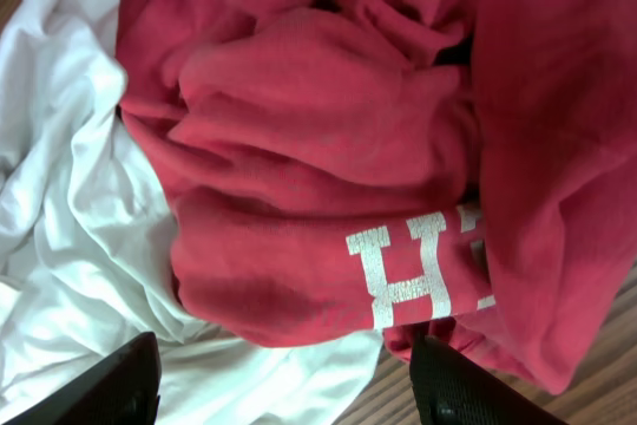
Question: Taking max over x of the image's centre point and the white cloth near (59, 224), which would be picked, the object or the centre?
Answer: the centre

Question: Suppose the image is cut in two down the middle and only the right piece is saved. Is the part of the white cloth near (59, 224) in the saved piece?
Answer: no

